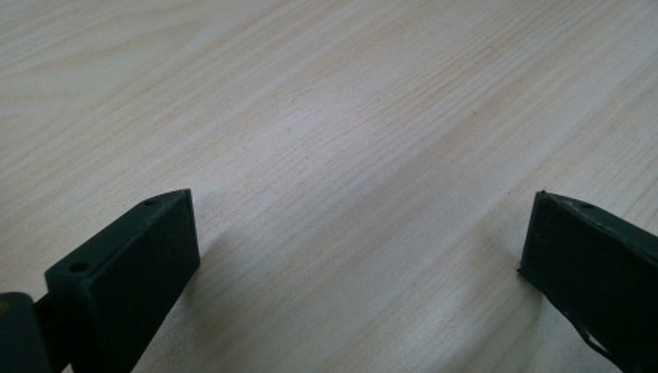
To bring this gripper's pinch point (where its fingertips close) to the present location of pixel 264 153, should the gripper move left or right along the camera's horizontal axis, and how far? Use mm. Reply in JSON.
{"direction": "left", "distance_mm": 32}

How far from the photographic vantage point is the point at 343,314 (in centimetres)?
9.4

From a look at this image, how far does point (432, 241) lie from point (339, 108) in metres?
0.058

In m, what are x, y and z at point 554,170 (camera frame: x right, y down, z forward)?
(0.077, -0.006, 0.113)

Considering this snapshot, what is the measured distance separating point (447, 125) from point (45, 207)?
0.452 feet

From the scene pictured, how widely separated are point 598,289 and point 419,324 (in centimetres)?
4.2

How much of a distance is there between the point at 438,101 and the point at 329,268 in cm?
7.4

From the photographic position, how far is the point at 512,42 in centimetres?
13.9

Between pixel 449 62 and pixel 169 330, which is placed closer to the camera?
pixel 169 330

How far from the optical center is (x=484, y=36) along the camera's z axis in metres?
0.140

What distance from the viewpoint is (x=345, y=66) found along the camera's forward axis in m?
0.133

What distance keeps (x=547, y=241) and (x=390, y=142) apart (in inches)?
2.23

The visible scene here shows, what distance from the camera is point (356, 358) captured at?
90 millimetres

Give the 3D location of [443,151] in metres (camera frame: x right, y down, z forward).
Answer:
(0.039, -0.012, 0.116)

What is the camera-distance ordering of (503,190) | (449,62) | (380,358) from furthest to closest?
1. (449,62)
2. (503,190)
3. (380,358)

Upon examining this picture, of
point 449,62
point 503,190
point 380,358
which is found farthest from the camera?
point 449,62

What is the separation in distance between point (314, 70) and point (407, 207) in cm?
6.5

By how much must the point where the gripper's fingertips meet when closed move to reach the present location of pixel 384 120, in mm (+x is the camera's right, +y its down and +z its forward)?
(10, -31, 9)

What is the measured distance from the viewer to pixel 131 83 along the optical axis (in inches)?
5.10

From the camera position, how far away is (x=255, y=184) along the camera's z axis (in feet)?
0.365

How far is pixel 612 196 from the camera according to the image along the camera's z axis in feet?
0.359

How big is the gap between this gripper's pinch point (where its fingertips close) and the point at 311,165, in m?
0.021

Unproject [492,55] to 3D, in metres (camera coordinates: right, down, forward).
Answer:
(0.066, -0.053, 0.136)

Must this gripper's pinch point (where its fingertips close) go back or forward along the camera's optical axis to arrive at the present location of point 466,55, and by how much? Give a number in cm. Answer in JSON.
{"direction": "forward", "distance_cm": 2.2}

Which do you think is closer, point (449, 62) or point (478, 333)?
point (478, 333)

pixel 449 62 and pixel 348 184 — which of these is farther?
pixel 449 62

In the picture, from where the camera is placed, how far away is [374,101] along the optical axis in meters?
0.125
